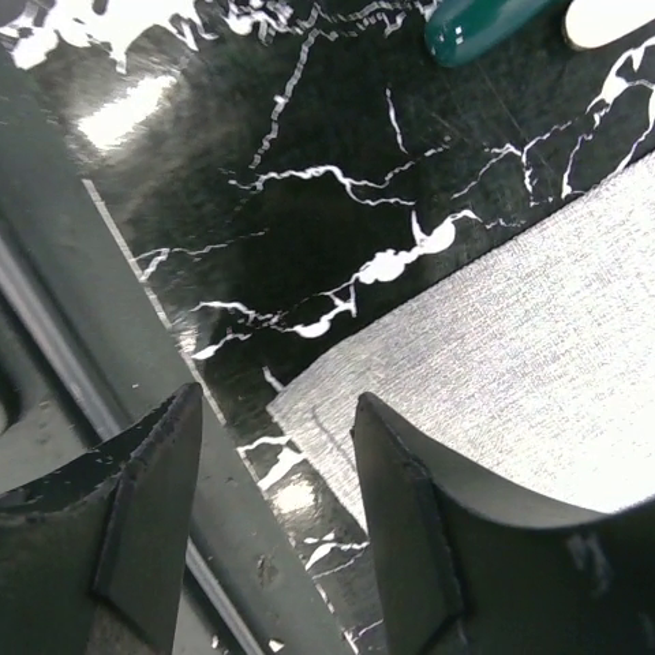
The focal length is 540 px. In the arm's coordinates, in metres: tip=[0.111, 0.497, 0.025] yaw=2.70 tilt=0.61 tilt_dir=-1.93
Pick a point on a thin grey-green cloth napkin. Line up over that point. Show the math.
Thin grey-green cloth napkin: pixel (519, 369)
Going straight down, the gripper lands at: (275, 386)
Gap right in the image ≈ 0.072 m
Gap up in the image ≈ 0.006 m
Image right, in the arm's axes = (cos(yaw), sin(yaw)) = (cos(2.70), sin(2.70)) = (-0.904, 0.427)
Image up, in the arm's axes = (-sin(yaw), cos(yaw)) = (-0.427, -0.904)
Move = gap right × image right + gap up × image up = 0.072 × (-0.904, 0.427) + 0.006 × (-0.427, -0.904) = (-0.068, 0.025) m
New position = tip + move = (0.111, 0.497) + (-0.068, 0.025) = (0.043, 0.522) m
Distance to move = √((-0.068)² + 0.025²) = 0.072 m
Already lined up (within 0.02 m)? 0.072 ≥ 0.02, so no
